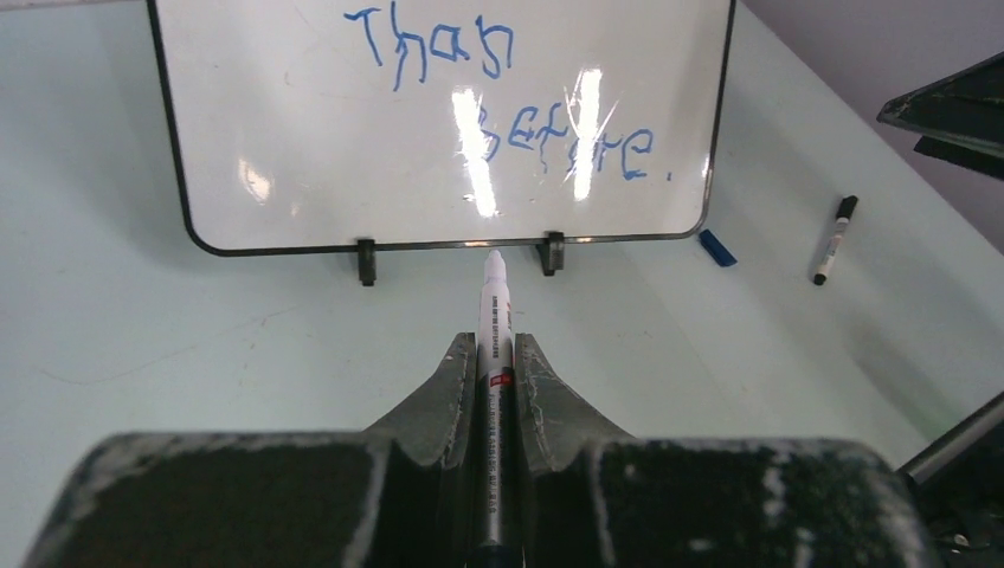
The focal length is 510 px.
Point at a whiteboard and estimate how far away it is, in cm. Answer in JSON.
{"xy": [409, 123], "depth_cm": 38.3}
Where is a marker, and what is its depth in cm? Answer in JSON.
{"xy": [848, 204], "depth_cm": 54.9}
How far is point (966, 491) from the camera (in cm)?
40.1
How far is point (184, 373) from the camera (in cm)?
35.1
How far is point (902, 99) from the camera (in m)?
0.32
